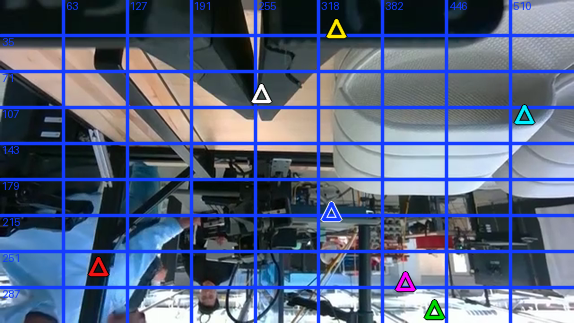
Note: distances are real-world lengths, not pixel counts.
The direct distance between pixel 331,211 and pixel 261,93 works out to 115.6 cm.
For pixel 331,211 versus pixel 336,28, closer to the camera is pixel 336,28.
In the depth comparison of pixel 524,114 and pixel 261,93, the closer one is pixel 261,93.
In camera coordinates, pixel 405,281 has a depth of 432.3 cm.
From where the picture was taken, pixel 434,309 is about 405.2 cm away.
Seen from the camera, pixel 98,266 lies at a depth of 65.3 cm.
